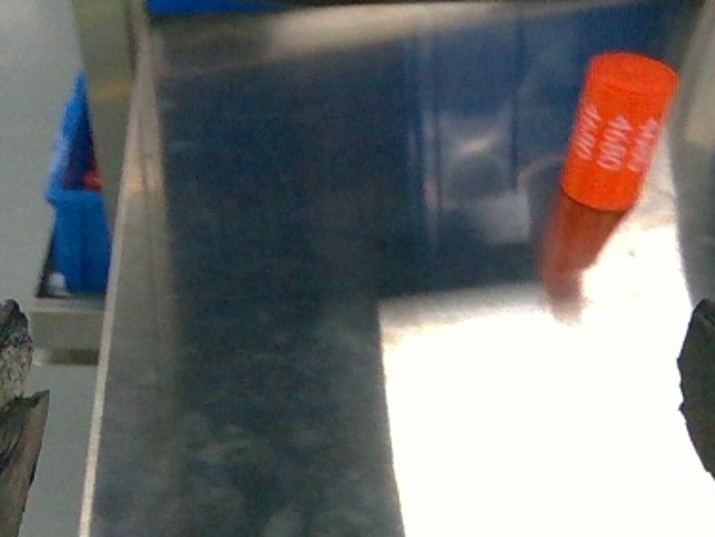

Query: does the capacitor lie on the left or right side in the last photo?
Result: right
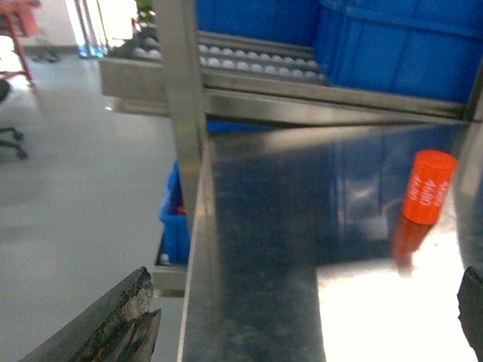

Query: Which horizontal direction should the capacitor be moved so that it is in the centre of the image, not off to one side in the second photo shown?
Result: left
